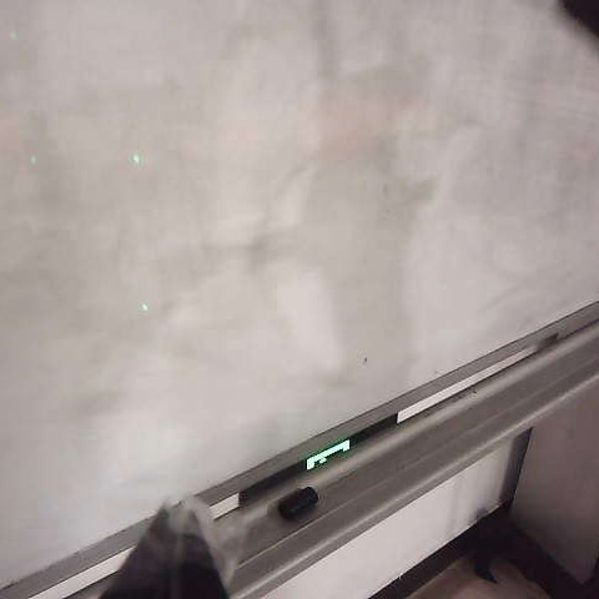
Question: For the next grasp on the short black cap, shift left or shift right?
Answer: Right.

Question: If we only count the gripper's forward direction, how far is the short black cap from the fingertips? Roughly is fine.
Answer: 26 cm.

